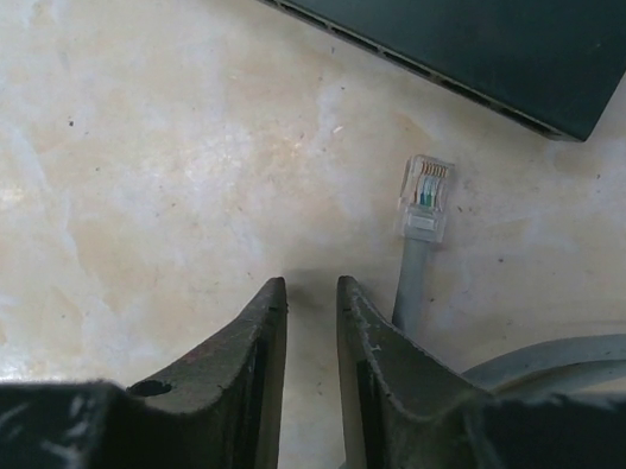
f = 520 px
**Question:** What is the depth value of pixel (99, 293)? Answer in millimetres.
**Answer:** 164 mm

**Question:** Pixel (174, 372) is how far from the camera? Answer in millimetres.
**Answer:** 84 mm

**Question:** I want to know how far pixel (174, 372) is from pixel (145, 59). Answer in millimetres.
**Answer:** 102 mm

